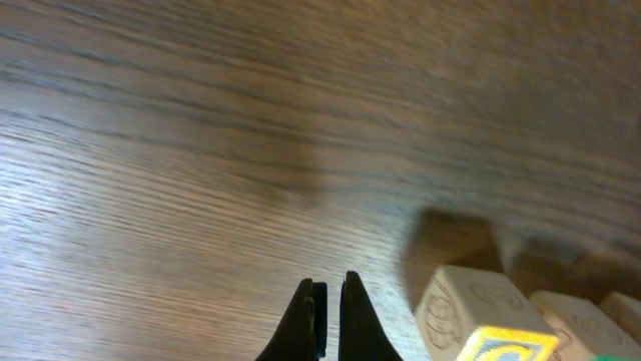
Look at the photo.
Camera-to-point [390, 233] range (cm)? A rough figure will do. Write numbers in words.
=> twelve centimetres
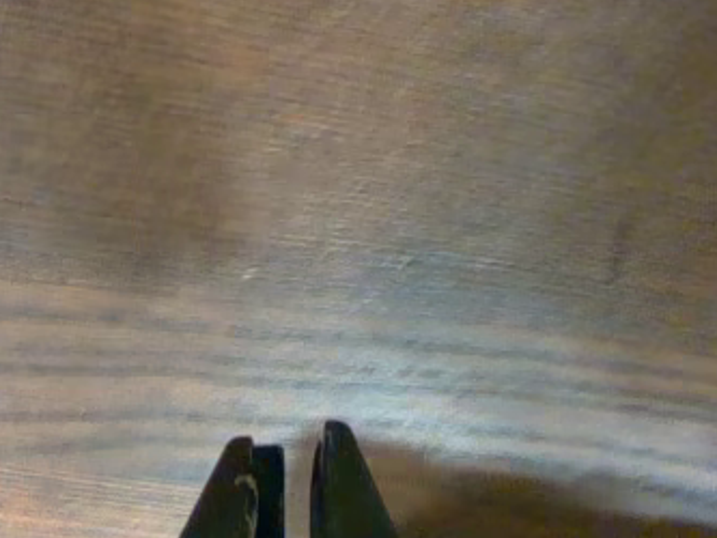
Camera-to-point [649, 384] range (cm)? A rough figure will do. Write numbers in words.
=> fourteen centimetres
